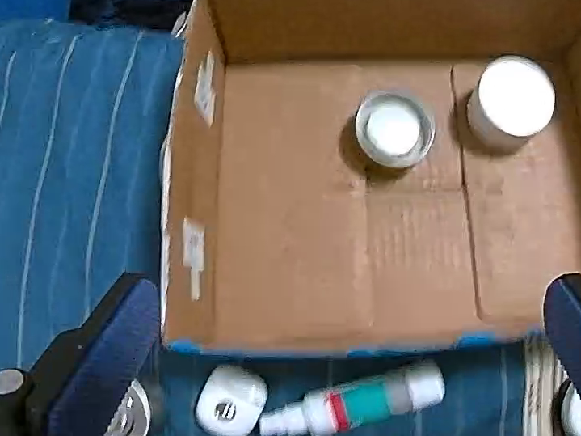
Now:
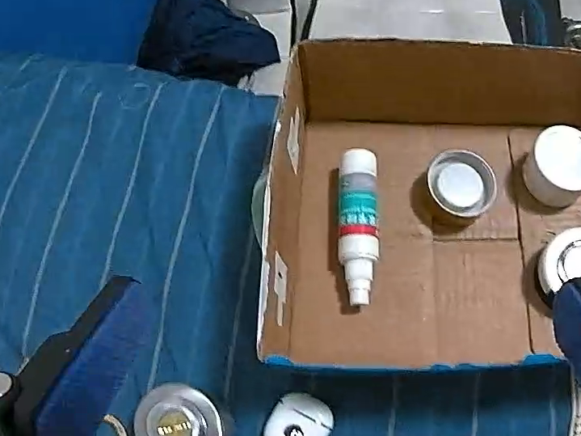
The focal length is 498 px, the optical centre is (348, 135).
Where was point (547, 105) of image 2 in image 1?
[494, 38]
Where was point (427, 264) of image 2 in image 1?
[360, 219]
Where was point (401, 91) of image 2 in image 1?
[325, 27]
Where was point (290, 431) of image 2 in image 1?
[222, 408]
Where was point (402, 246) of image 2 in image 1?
[331, 200]
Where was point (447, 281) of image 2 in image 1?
[382, 238]
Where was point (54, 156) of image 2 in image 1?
out of view
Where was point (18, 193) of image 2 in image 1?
out of view
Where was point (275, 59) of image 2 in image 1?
out of view
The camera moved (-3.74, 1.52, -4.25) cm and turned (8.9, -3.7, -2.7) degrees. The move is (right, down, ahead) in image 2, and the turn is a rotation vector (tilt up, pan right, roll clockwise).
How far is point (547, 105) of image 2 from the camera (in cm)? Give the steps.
Same point in image 1: (494, 38)
Lens distortion: too large to triangulate
Depth by eye: about 45.5 cm
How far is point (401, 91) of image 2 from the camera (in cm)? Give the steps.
Same point in image 1: (325, 27)
Lens distortion: small
Without the rotation = (325, 27) rotated by (-8.9, 3.7, 2.7) degrees = (361, 106)
Shift in x = 361 - 401 = -40 px
Pixels from centre = 361 - 348 = 13 px
Depth = (focal length * move right - pixels from centre * move ahead) / shift = (498 * (-3.74) - 13 * (-4.25)) / (-40) = (-1862.52 - (-55.25)) / (-40) = -1807.27 / (-40) = 45.2 cm
